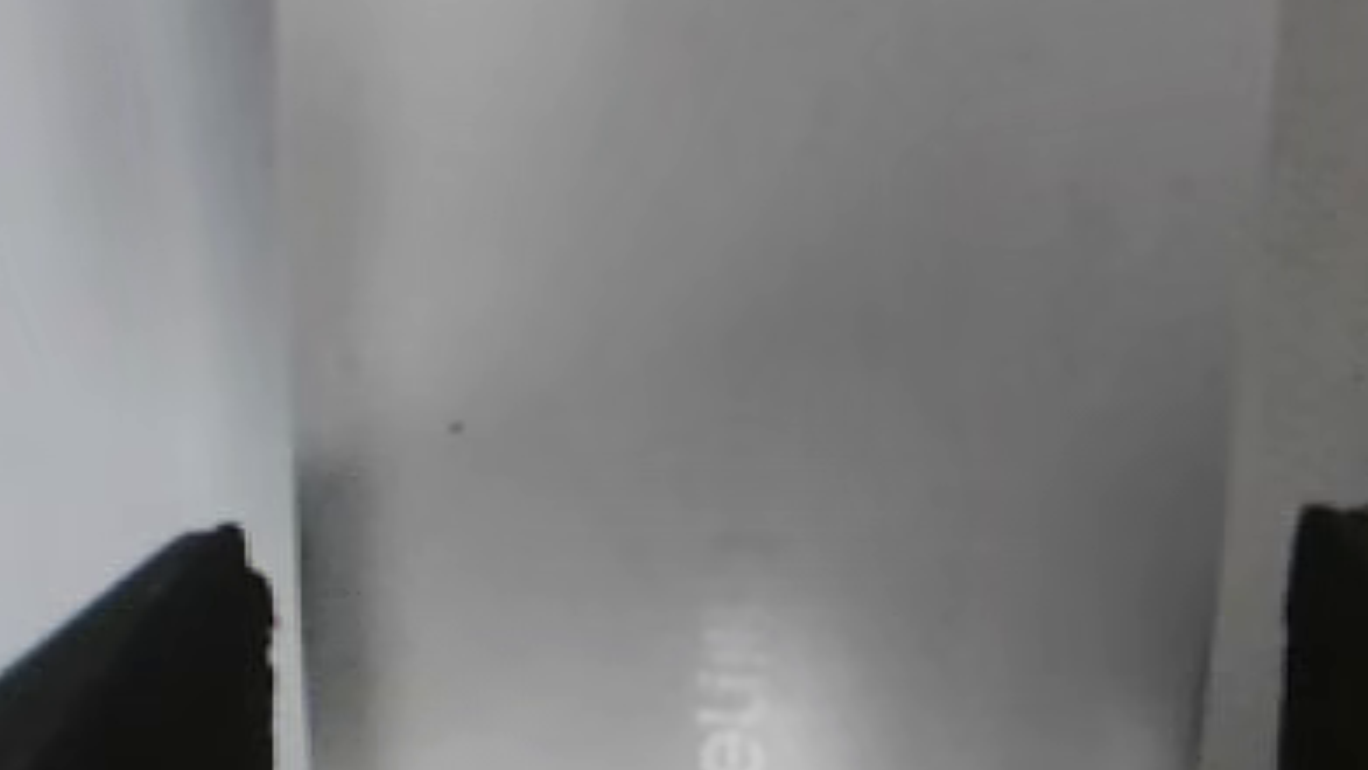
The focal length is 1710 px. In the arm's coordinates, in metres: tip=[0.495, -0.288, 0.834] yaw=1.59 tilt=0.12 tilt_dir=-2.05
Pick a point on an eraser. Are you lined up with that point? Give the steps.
Eraser: at (760, 407)
Where the gripper would land: (768, 632)
Error right in the image: about -0.001 m
Error up in the image: about 0.020 m
Image right, in the arm's axes = (cos(yaw), sin(yaw)) = (cos(1.59), sin(1.59)) = (-0.019, 1.000)
Image up, in the arm's axes = (-sin(yaw), cos(yaw)) = (-1.000, -0.019)
Move = error right * image right + error up * image up = -0.001 * (-0.019, 1.000) + 0.020 * (-1.000, -0.019) = (-0.020, -0.001) m
Target = tip + move = (0.495, -0.288) + (-0.020, -0.001) = (0.475, -0.289) m
Distance to move = sqrt((-0.020)^2 + (-0.001)^2) = 0.02002 m
Lined up (within 0.02 m)? 0.02002 >= 0.02, so no
